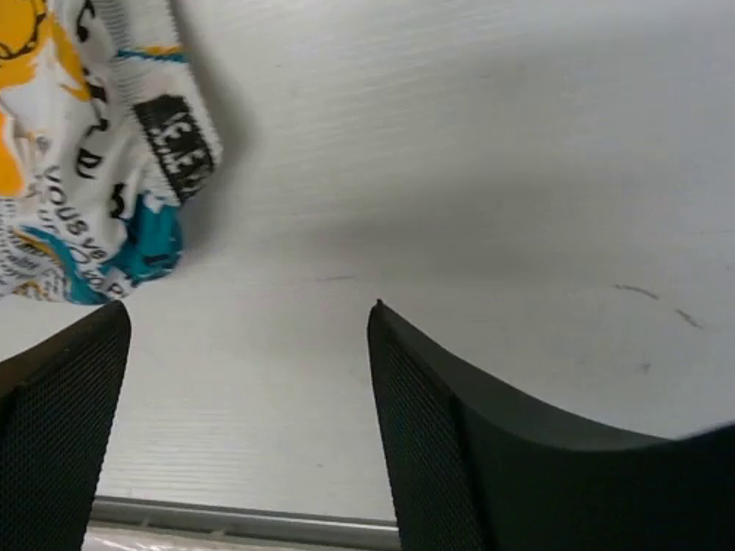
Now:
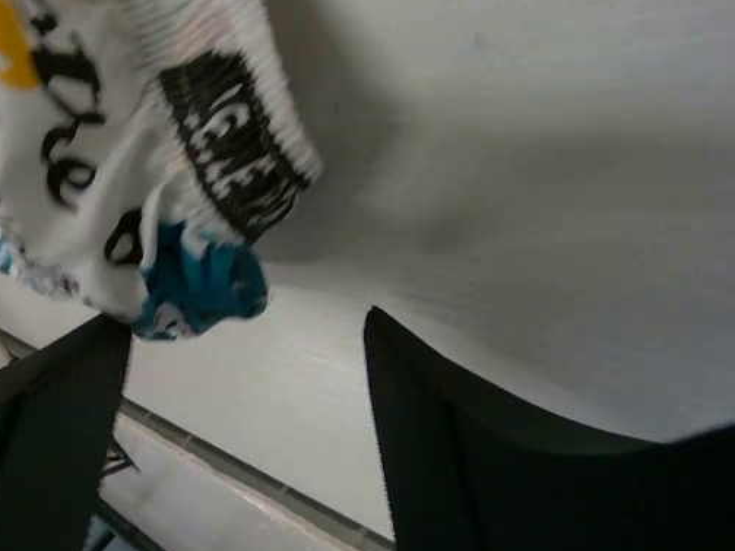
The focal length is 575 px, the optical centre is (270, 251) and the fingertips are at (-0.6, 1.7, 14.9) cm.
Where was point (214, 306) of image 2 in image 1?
[157, 253]
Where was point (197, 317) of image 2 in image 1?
[143, 266]
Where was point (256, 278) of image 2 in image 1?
[179, 236]
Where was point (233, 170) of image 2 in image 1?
[180, 157]
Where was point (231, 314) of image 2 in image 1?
[166, 260]
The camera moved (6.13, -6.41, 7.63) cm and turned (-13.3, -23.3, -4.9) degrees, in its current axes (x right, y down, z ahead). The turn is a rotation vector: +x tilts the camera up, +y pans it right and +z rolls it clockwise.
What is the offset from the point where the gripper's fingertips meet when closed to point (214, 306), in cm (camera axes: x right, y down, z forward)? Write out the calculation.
Same point in image 1: (157, 253)
Lens distortion: small
With the camera's turn undone = (157, 253) rotated by (13.3, 23.3, 4.9) degrees = (401, 115)
Disparity in y = 115 - 306 = -191 px
Pixels from centre = 115 - 251 = -136 px
Depth = (focal length * move down - pixels from centre * move ahead) / disparity = (575 * (-6.41) - (-136) * 7.63) / (-191) = (-3685.75 - (-1037.68)) / (-191) = -2648.07 / (-191) = 13.9 cm
Right of the camera = (x - centre x) * depth / focal length = (214 - 270) * 13.9 / 575 = -1.4 cm
Down from the camera = (y - centre y) * depth / focal length = (306 - 251) * 13.9 / 575 = 1.3 cm
From the fingertips = (right, down, depth) - fingertips = (-1.4, 1.3, 13.9) - (-0.6, 1.7, 14.9) = (-0.8, -0.4, -1.0) cm
Is that point where the fingertips would close? maybe
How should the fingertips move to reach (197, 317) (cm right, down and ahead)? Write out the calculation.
Same point in image 1: (143, 266)
Lens distortion: small
With the camera's turn undone = (143, 266) rotated by (13.3, 23.3, 4.9) degrees = (386, 128)
Disparity in x = 386 - 197 = 189 px
Pixels from centre = 386 - 270 = 116 px
Depth = (focal length * move right - pixels from centre * move ahead) / disparity = (575 * 6.13 - 116 * 7.63) / 189 = (3524.75 - 885.08) / 189 = 2639.67 / 189 = 14.0 cm
Right of the camera = (x - centre x) * depth / focal length = (197 - 270) * 14.0 / 575 = -1.8 cm
Down from the camera = (y - centre y) * depth / focal length = (317 - 251) * 14.0 / 575 = 1.6 cm
From the fingertips = (right, down, depth) - fingertips = (-1.8, 1.6, 14.0) - (-0.6, 1.7, 14.9) = (-1.2, -0.1, -0.9) cm
Is that point where the fingertips would close? yes
